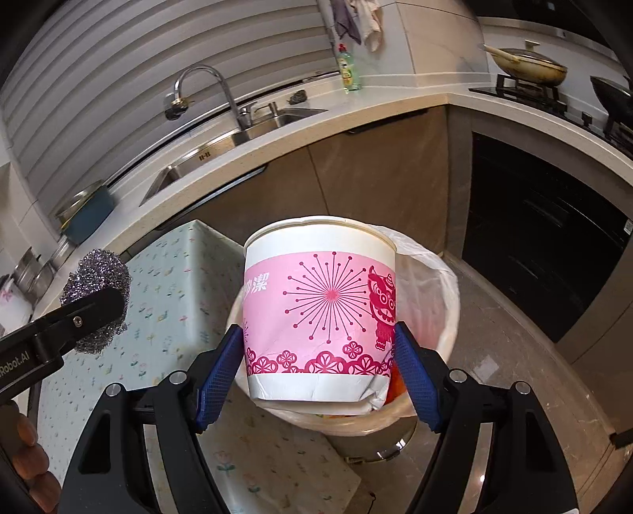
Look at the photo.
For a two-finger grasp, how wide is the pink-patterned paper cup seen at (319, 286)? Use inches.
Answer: 2.9 inches.
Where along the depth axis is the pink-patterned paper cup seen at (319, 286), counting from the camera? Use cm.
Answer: 10.5 centimeters.
